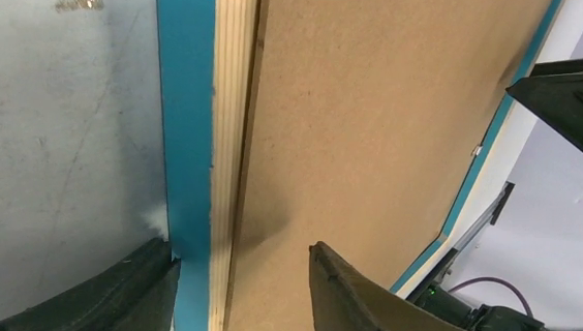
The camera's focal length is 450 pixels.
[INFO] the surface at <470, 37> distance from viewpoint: 24.4 centimeters.
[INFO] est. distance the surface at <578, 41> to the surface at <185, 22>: 69.7 centimeters.
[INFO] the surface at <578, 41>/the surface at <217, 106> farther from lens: The surface at <578, 41>.
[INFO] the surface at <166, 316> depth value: 12.7 centimeters.
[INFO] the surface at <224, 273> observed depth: 14.8 centimeters.
